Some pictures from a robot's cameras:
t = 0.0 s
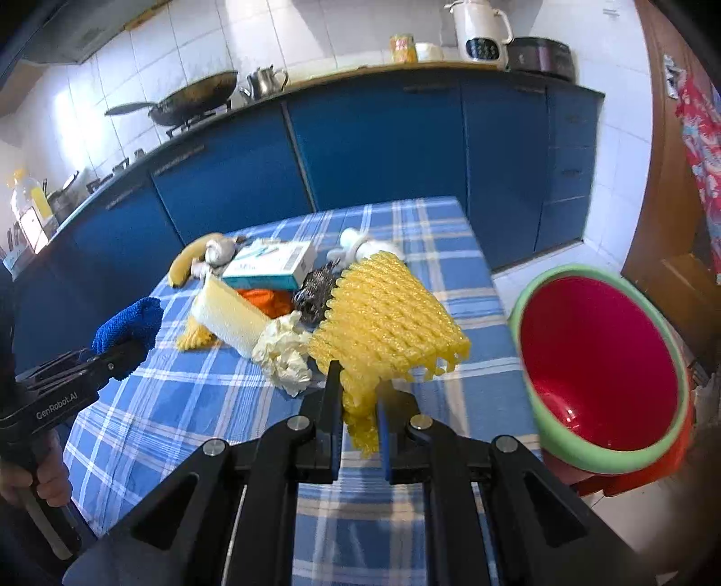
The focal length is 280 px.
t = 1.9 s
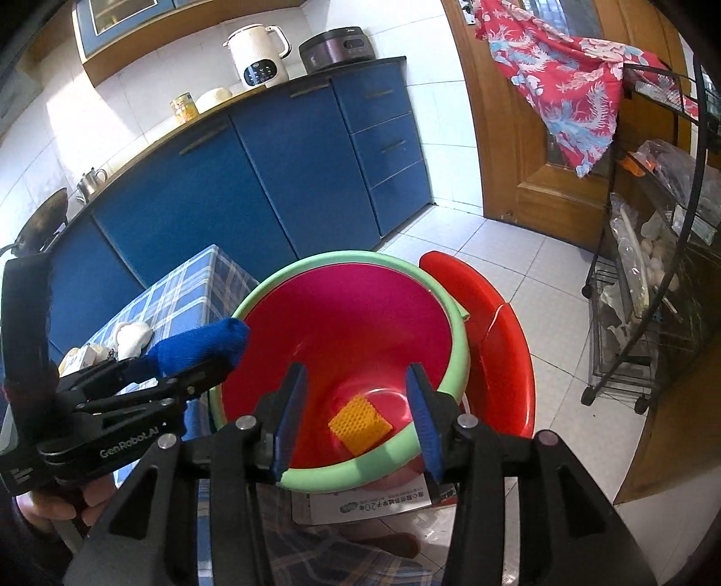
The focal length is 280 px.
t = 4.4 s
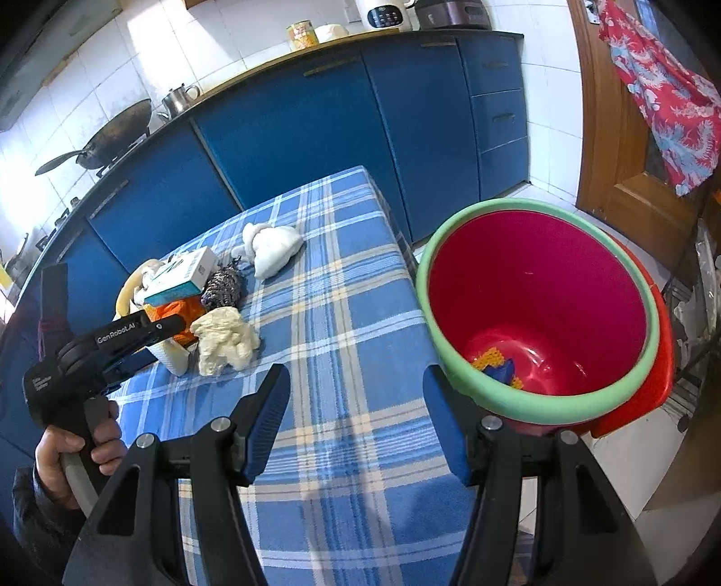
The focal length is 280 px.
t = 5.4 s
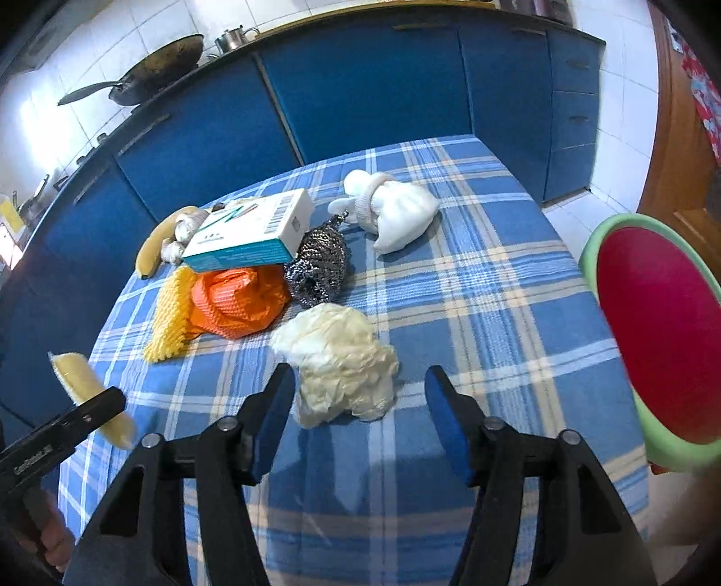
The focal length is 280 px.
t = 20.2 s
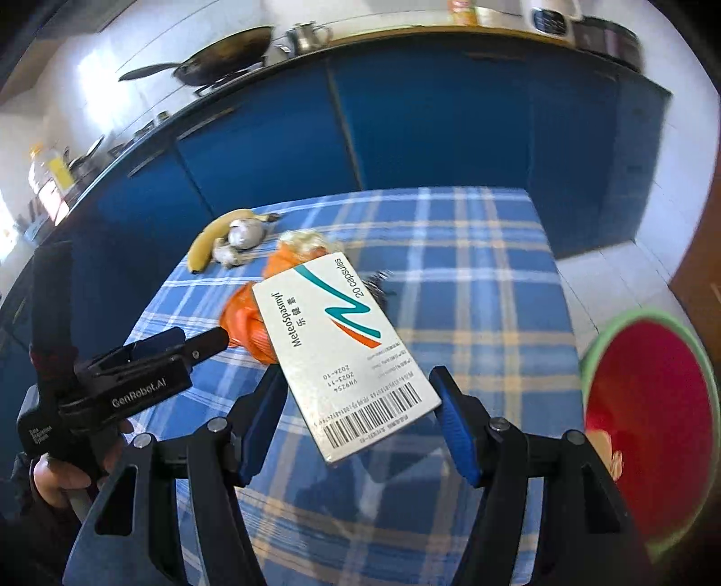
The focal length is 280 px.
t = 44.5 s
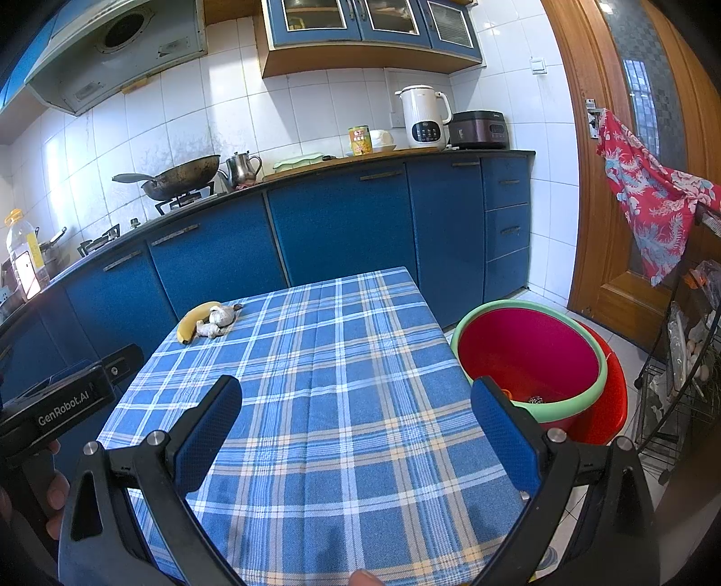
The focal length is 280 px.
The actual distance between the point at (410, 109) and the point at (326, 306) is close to 93.5 centimetres.
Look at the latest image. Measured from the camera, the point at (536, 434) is 6.2 centimetres away.
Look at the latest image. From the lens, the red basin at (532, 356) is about 43.5 centimetres away.
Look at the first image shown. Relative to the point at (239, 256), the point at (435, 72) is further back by 23.7 centimetres.
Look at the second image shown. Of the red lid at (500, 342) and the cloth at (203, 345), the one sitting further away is the red lid.
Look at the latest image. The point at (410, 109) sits 93.0 centimetres from the camera.
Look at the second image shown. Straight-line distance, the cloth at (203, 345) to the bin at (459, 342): 17.6 centimetres.
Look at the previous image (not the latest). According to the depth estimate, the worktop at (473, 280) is 23.8 centimetres from the camera.
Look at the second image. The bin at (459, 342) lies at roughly 19.1 centimetres from the camera.
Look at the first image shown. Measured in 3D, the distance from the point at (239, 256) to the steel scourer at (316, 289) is 10.1 centimetres.
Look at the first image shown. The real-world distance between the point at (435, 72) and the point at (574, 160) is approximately 72.6 centimetres.
